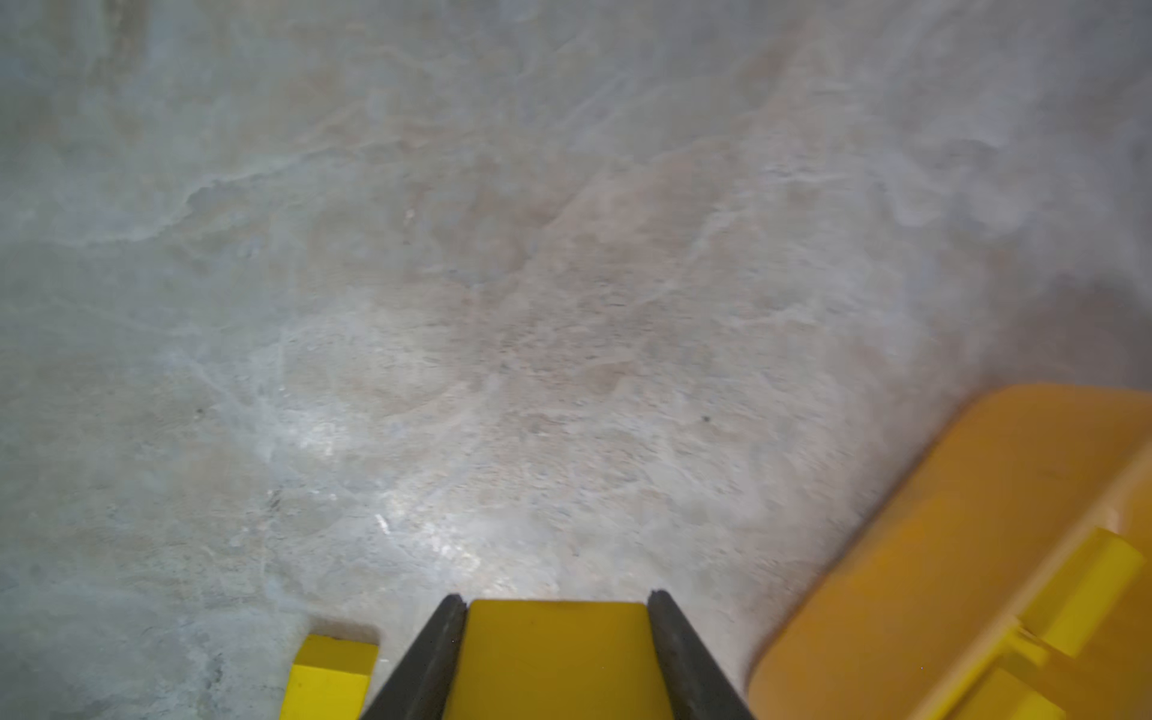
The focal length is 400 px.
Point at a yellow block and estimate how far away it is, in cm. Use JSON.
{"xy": [558, 661], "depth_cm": 7.5}
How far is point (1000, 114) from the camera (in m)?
0.173
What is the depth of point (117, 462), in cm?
14.3
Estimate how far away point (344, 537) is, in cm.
16.1
